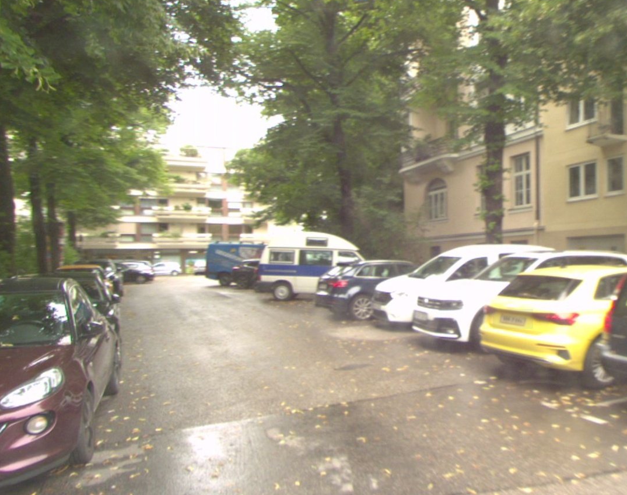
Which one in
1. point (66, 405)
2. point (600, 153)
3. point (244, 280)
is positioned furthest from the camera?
point (244, 280)

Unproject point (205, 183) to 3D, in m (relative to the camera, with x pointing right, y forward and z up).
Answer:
(-10.22, 60.66, 6.61)

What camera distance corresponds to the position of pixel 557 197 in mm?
19427

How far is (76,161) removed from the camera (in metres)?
32.2

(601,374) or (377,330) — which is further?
(377,330)

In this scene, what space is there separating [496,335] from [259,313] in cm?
1017

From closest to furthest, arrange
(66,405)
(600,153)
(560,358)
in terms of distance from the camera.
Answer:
(66,405), (560,358), (600,153)

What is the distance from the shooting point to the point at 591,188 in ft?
66.9

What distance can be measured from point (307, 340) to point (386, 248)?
9.65 m

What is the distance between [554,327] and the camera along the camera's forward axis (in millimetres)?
5437

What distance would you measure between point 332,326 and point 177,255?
51196 millimetres

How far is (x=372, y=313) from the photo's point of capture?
1138 centimetres

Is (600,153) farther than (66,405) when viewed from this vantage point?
Yes

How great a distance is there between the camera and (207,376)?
8487mm

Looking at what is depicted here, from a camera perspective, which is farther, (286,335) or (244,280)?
(244,280)

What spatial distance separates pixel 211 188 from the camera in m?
60.8

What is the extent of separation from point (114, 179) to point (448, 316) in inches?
1063

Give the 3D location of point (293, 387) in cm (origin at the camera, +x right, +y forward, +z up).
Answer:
(-19, 730, -186)

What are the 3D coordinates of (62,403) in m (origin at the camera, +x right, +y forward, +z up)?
(-1.78, 4.57, -1.18)

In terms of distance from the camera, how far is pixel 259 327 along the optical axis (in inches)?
514

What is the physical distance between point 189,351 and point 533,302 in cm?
687

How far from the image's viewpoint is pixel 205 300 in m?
21.7

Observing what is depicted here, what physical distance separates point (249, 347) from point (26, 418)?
623cm
